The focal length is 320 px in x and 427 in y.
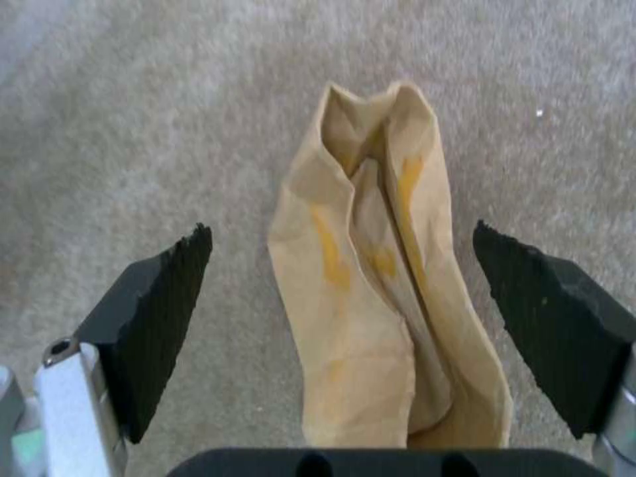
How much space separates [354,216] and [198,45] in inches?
7.91

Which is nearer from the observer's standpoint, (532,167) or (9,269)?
(532,167)

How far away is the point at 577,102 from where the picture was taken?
233 mm

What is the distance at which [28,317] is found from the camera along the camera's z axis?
10.08 inches

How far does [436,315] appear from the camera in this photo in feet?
0.55

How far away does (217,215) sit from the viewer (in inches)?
10.00

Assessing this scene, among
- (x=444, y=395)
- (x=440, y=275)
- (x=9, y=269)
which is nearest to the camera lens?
(x=440, y=275)

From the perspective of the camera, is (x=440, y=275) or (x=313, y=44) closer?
(x=440, y=275)

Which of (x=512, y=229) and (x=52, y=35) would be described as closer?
(x=512, y=229)

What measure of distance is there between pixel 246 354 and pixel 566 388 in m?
0.18

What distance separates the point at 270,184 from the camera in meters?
0.25

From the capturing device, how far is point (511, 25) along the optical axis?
256 millimetres

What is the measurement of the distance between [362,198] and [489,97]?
12.0cm

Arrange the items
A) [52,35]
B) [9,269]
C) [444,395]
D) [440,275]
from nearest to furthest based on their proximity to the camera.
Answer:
[440,275] → [444,395] → [9,269] → [52,35]

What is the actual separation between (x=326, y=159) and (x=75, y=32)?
12.66 inches

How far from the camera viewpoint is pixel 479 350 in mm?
142

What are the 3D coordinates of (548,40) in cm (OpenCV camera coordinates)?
(17.7, -11.5, 24.8)

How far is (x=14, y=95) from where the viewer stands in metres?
0.32

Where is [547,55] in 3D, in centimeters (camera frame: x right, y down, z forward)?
(17.4, -10.6, 24.5)

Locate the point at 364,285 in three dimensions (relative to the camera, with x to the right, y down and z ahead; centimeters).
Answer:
(2.8, 2.1, 20.2)

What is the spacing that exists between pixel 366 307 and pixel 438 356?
4.7 centimetres

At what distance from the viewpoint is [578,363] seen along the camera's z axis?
0.258 ft

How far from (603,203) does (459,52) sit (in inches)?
5.10
